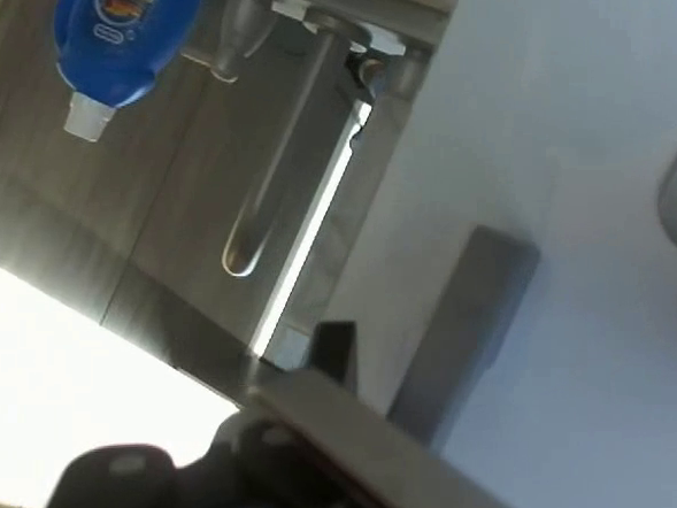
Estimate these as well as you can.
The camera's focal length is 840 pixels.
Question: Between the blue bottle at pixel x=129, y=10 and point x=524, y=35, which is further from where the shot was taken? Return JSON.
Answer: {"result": "blue bottle at pixel x=129, y=10"}

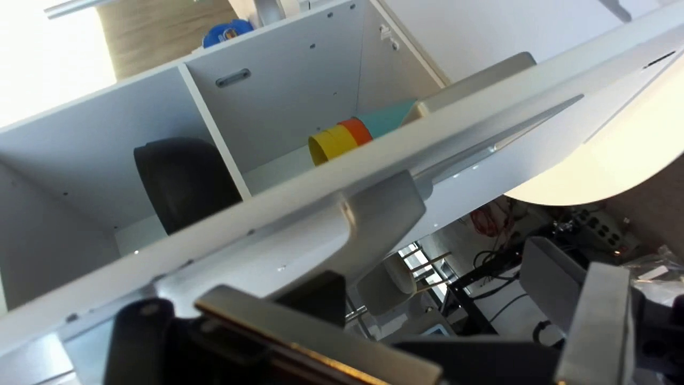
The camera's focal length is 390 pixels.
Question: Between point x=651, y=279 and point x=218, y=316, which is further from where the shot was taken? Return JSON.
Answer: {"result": "point x=651, y=279"}

